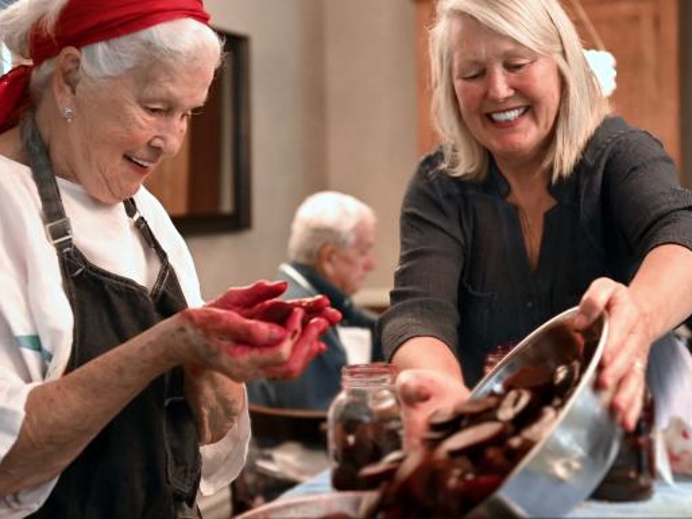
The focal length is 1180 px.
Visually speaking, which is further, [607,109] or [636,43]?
[636,43]

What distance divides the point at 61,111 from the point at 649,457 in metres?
1.01

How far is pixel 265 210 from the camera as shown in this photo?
5.39 meters

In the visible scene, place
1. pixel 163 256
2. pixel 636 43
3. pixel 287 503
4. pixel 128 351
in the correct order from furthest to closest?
pixel 636 43 → pixel 163 256 → pixel 128 351 → pixel 287 503

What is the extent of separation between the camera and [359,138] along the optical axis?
227 inches

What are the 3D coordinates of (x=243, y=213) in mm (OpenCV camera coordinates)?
(-449, -201, 5148)

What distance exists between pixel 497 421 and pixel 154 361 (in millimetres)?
529

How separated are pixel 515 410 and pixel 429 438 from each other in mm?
98

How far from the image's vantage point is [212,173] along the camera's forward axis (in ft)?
16.1

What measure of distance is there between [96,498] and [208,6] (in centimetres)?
340

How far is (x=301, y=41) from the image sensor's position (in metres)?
5.61

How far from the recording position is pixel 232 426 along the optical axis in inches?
77.1

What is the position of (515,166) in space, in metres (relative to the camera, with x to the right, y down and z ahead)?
(0.31, -0.17, 2.12)

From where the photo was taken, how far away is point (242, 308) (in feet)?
5.35

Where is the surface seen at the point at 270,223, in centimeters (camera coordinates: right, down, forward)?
(-35, -17, 544)

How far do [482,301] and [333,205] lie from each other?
2199mm

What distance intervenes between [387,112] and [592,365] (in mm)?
4598

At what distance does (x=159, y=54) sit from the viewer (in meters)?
1.75

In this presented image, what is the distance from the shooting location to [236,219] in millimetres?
5097

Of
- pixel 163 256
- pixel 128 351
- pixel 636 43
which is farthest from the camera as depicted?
pixel 636 43

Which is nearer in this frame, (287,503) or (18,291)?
(287,503)

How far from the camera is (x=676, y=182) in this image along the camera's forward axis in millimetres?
1965

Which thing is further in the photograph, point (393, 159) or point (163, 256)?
point (393, 159)
